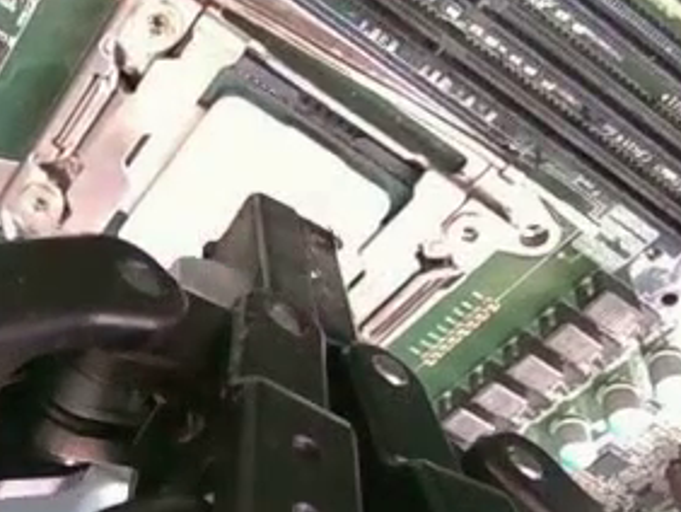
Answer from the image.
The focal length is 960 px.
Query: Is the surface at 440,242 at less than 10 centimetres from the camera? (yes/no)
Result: no
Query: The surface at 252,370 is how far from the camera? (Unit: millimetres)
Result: That's 105 millimetres.
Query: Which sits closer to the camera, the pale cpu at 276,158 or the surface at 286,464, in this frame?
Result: The surface at 286,464, it seems.
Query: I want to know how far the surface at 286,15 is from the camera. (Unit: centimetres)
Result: Around 16.6 centimetres.
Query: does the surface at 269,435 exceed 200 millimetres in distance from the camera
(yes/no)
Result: no
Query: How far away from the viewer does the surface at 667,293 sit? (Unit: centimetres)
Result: Estimated at 20.2 centimetres.
